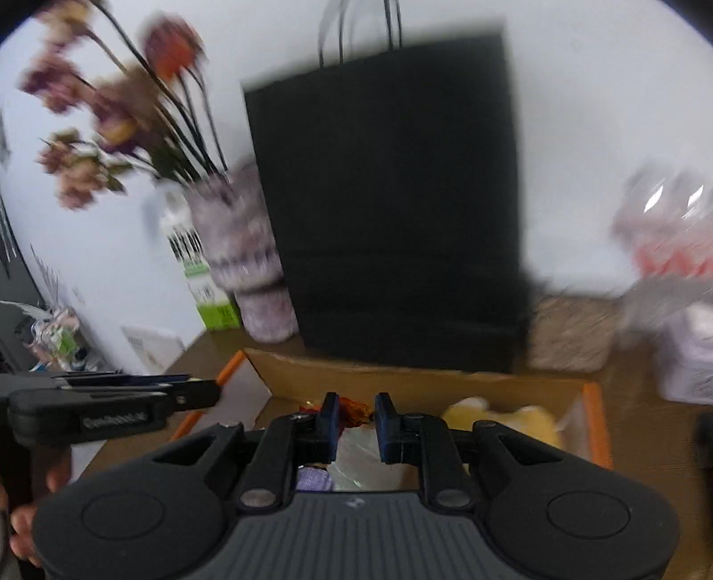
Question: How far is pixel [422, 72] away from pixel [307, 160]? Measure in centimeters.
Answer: 13.2 centimeters

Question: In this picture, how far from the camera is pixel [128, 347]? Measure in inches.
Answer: 44.3 inches

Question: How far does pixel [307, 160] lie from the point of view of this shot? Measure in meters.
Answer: 0.277 meters

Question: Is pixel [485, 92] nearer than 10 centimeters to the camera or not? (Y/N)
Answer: N

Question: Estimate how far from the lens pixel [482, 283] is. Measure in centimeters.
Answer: 27.9 centimeters

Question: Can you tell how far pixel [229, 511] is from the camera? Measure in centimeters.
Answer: 5.2 centimeters

